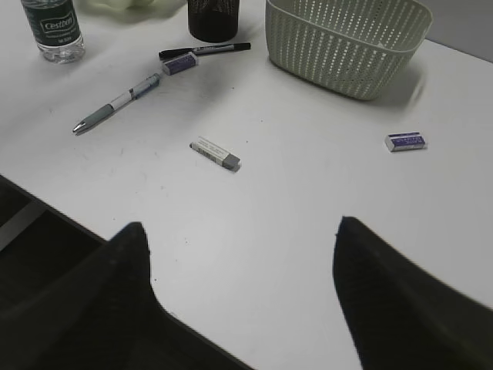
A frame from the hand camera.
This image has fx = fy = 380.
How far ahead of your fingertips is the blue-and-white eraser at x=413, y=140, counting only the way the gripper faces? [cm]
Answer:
32.7 centimeters.
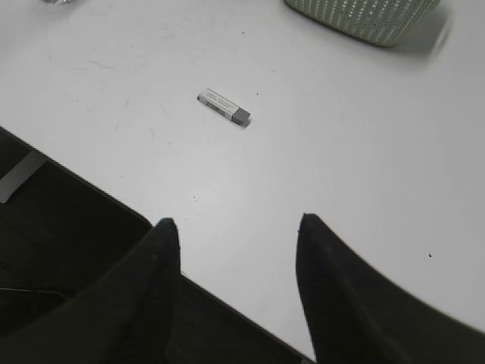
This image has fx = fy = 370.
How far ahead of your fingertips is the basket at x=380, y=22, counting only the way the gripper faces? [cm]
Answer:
36.3 centimeters.
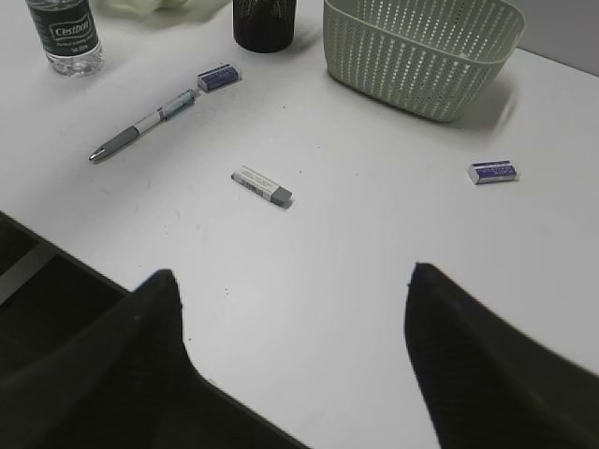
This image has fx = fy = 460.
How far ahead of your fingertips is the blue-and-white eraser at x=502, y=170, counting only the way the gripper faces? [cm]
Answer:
33.4 centimeters.
